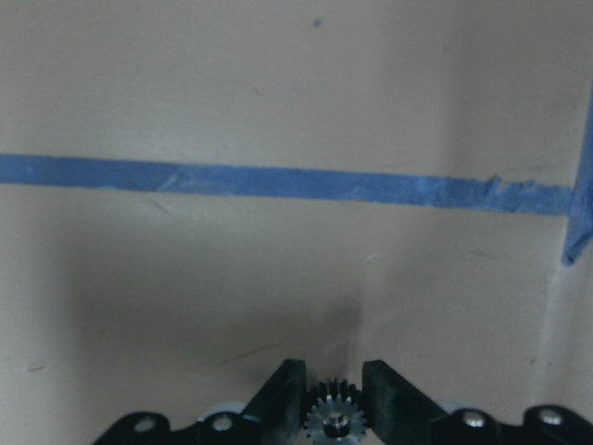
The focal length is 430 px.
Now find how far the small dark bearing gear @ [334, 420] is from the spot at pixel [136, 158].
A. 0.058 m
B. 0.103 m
B

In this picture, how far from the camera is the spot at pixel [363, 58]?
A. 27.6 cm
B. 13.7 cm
B

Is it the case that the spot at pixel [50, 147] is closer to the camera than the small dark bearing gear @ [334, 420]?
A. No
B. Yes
A

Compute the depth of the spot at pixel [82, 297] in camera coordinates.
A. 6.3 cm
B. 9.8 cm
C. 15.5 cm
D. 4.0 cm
C

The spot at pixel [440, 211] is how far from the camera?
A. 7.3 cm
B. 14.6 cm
B

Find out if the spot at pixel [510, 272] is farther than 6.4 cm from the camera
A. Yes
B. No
A

